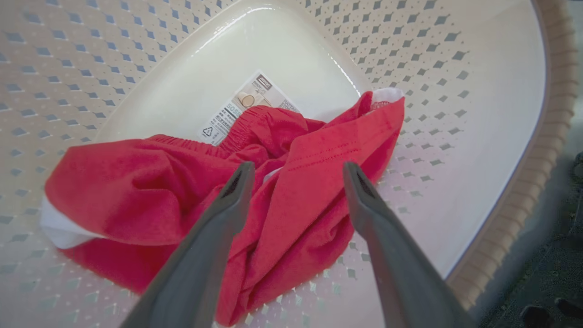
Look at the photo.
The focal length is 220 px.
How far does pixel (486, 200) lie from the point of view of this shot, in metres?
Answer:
About 0.108m
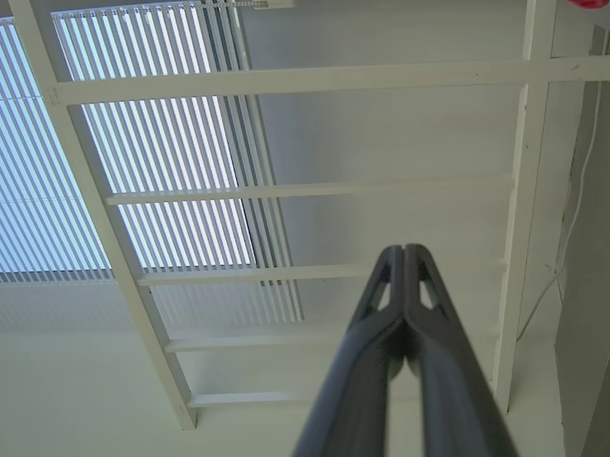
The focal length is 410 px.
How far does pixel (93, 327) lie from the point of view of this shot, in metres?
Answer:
About 1.358m
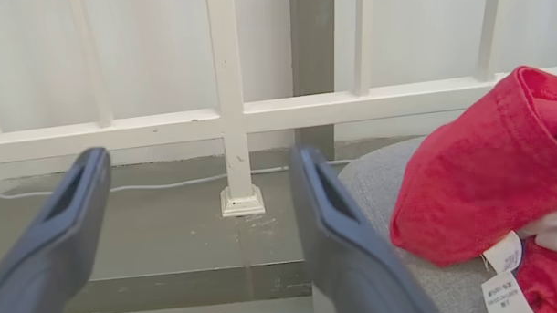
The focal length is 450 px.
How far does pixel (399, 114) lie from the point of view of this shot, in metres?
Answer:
About 0.748m
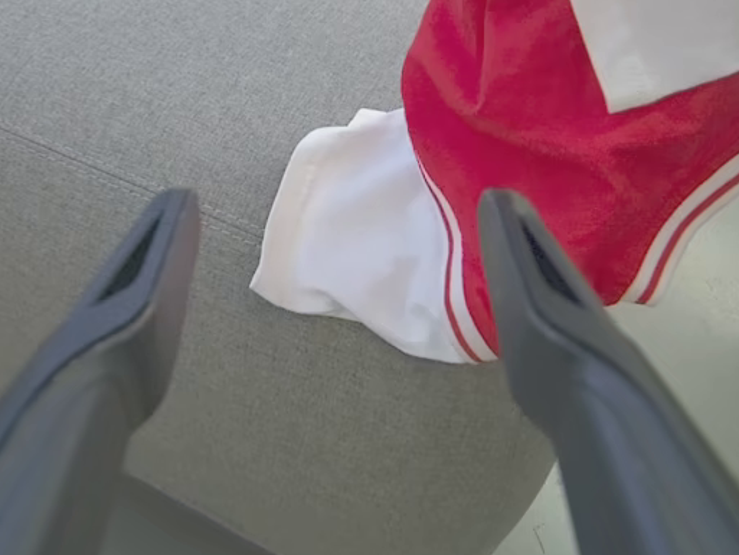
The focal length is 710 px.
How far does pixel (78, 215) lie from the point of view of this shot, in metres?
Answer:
About 0.350m
